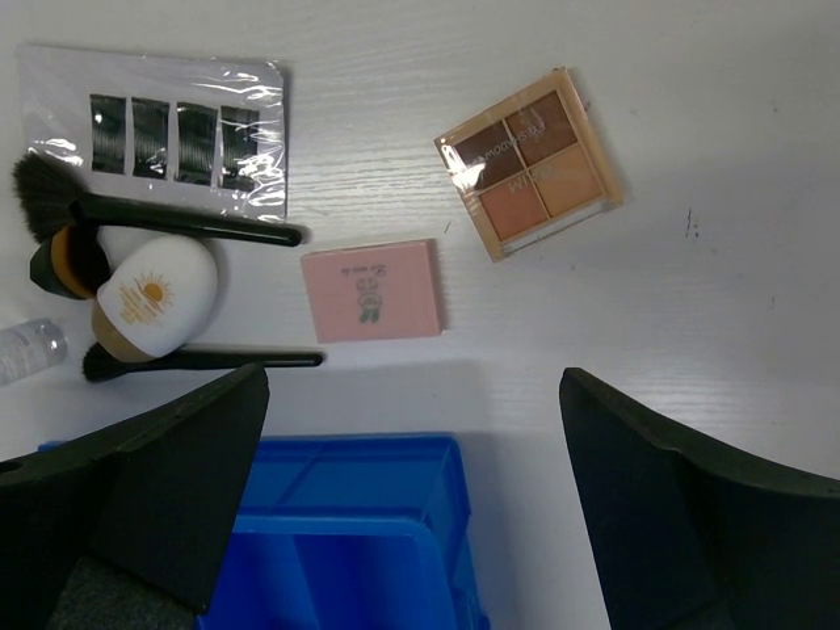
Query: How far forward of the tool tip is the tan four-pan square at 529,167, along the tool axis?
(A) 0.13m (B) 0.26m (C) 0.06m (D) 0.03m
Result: (A)
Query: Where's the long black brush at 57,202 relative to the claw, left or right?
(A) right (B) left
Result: (B)
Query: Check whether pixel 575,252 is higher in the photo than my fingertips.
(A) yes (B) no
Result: (A)
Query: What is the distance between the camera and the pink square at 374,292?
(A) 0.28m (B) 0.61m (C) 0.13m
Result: (A)
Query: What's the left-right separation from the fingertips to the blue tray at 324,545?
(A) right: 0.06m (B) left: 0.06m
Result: (B)
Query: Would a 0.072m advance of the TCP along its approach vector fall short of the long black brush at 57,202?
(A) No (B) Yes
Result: (B)
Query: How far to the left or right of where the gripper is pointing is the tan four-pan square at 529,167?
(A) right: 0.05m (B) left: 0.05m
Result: (A)
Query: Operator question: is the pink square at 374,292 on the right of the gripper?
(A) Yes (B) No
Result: (B)
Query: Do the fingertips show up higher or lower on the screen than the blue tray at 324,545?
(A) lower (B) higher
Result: (B)
